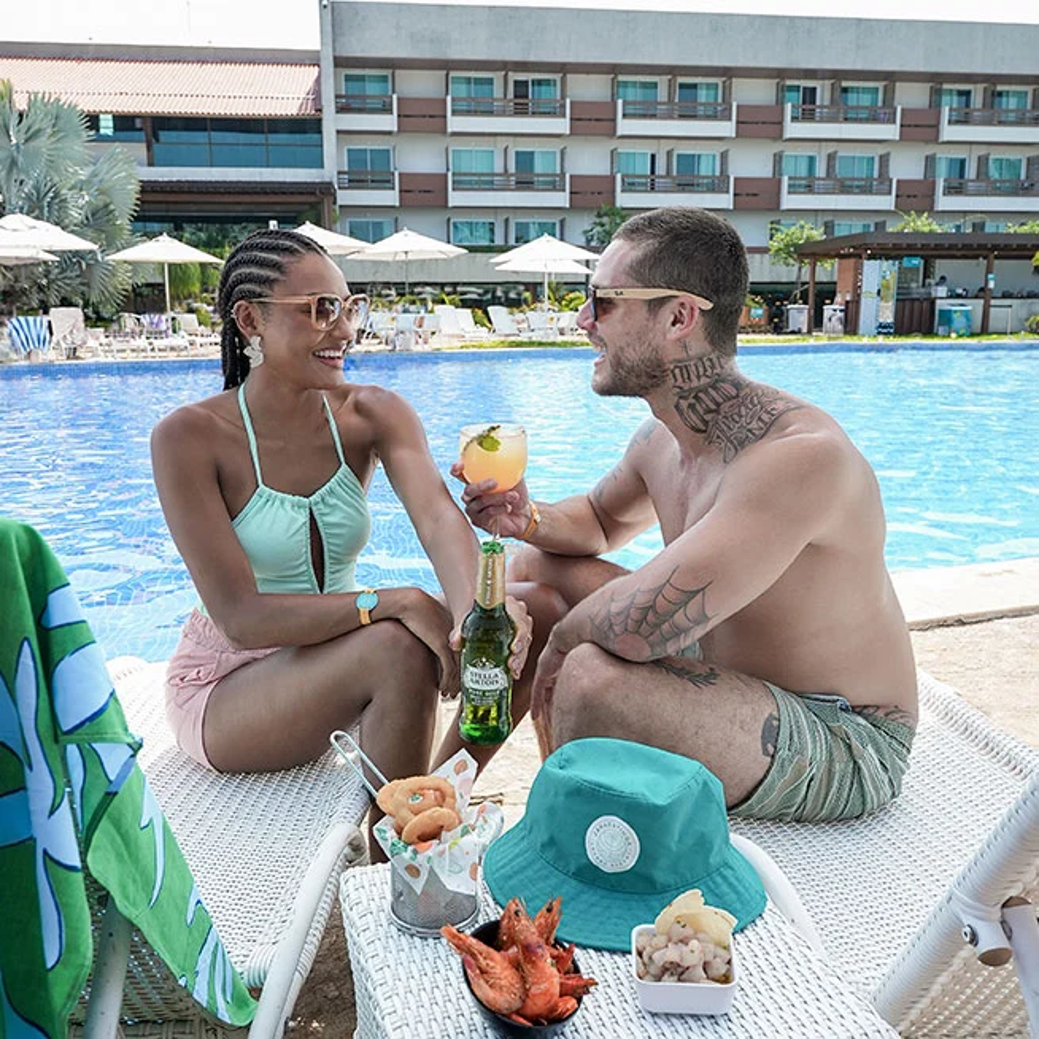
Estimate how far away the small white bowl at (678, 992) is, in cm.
124.9
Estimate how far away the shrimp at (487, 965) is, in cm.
121.5
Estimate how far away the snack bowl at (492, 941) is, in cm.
118.8
